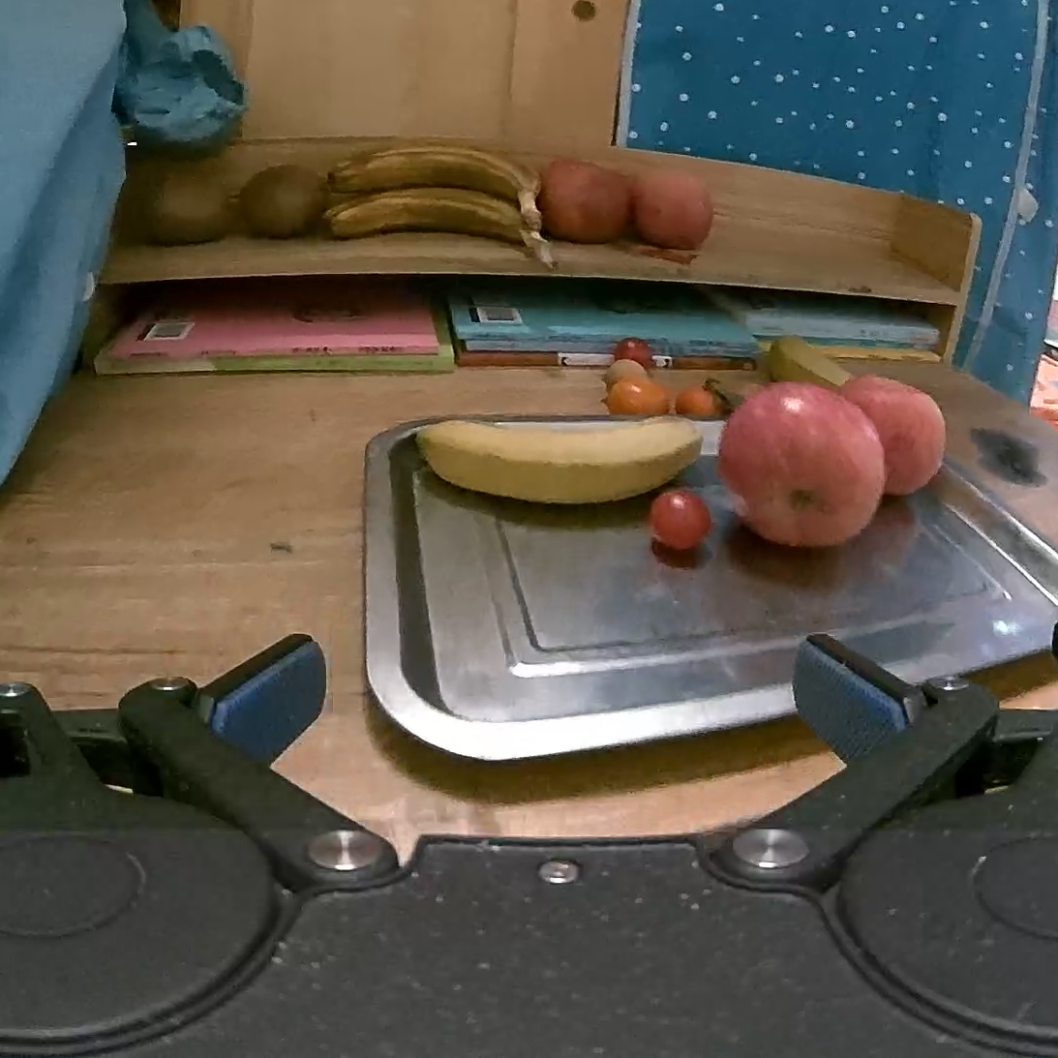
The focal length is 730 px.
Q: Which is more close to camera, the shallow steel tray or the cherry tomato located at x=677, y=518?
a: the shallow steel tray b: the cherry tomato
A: a
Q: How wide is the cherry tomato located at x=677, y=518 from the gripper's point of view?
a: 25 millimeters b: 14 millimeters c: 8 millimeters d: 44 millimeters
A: a
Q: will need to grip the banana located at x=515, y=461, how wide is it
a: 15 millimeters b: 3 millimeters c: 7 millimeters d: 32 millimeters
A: d
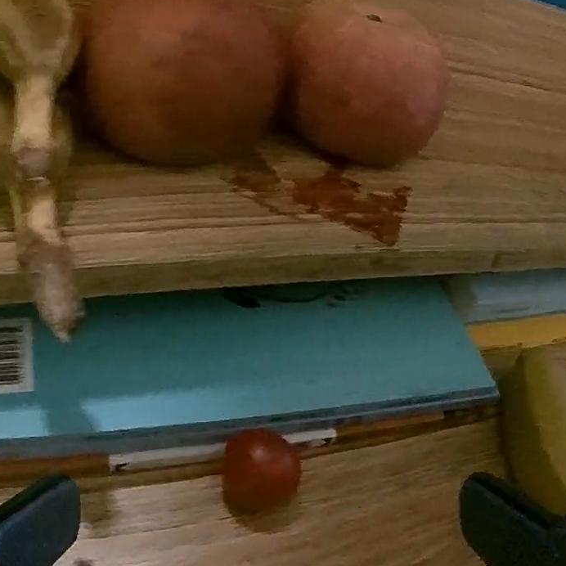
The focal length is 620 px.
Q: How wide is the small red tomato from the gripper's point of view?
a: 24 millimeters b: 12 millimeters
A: a
